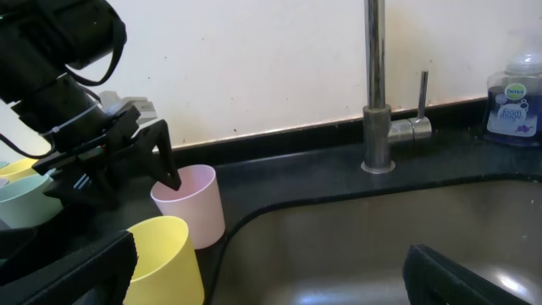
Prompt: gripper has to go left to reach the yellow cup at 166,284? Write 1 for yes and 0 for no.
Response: 1

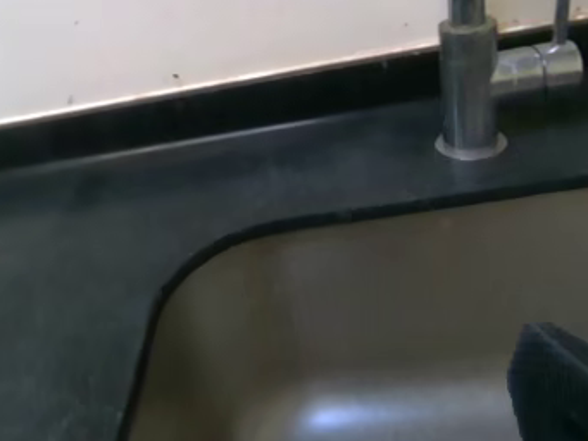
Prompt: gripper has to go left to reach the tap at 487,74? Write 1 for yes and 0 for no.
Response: 0

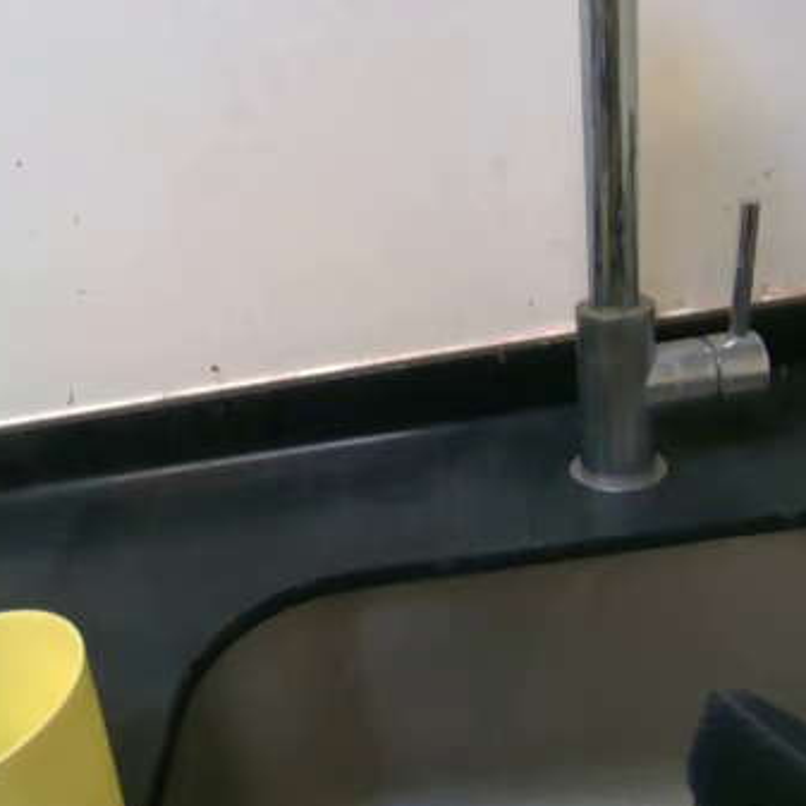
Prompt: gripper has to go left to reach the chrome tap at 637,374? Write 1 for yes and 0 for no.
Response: 0

